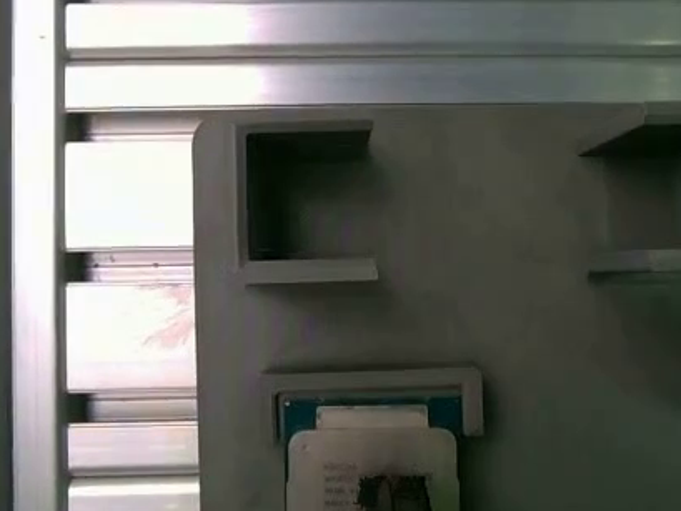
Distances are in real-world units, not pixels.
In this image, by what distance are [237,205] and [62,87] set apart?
0.272 ft

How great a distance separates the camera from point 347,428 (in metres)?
0.167

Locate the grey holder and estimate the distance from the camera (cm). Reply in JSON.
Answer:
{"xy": [470, 403], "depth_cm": 16.9}

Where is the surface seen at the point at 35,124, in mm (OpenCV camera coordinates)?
(-86, -37, 187)

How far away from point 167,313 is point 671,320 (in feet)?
0.465

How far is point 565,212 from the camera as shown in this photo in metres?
0.183

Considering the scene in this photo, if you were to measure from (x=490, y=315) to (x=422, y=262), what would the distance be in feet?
0.079

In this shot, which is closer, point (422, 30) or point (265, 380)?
point (265, 380)

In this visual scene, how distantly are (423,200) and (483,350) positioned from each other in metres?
0.045

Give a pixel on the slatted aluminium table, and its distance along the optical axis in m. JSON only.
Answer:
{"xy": [120, 338], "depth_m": 0.187}

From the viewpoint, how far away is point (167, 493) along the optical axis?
18.6cm

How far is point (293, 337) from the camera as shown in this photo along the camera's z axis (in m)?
0.182

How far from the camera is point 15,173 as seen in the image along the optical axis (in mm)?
187

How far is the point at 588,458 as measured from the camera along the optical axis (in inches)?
7.18

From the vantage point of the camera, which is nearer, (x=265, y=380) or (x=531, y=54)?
(x=265, y=380)

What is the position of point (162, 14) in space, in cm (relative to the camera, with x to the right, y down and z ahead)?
(-5.1, -7.0, 18.9)

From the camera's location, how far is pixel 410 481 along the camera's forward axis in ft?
0.531

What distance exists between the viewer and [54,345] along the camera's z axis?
186mm

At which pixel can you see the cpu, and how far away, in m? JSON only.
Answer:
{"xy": [338, 451], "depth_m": 0.165}
